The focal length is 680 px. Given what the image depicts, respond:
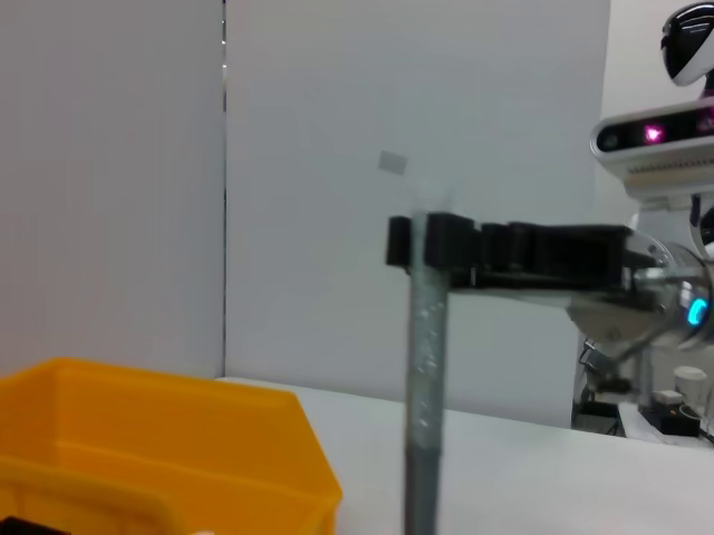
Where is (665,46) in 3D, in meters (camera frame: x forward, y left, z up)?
(1.828, -0.843, 0.599)

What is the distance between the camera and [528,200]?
69.4 cm

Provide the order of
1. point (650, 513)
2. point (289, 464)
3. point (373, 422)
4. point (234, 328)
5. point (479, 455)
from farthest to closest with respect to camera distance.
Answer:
point (234, 328) > point (373, 422) > point (479, 455) > point (650, 513) > point (289, 464)

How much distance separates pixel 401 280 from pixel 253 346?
20.2 cm

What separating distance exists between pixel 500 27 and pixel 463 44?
38mm

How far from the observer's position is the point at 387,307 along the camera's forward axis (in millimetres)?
757

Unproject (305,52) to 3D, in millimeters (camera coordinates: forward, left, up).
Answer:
(740, 48, 236)

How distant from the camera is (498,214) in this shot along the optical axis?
70.6 centimetres

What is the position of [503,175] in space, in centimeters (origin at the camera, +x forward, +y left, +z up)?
(69.8, -15.8, 9.8)

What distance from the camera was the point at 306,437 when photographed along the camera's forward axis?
0.425 meters

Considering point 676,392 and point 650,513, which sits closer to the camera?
point 650,513

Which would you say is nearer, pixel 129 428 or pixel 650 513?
pixel 129 428

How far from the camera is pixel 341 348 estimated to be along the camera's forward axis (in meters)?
0.781

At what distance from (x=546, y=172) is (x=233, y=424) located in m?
0.417

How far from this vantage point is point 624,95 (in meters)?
2.286

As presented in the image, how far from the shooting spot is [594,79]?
0.657m

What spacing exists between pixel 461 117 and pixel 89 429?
1.506 ft

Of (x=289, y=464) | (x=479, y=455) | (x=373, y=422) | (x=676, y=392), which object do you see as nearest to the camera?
(x=289, y=464)

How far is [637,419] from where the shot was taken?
2179 mm

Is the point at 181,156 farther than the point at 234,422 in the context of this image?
Yes

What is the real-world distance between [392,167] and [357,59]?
0.392 feet

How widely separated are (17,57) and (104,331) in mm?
243

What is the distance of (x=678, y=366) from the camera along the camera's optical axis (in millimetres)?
2250
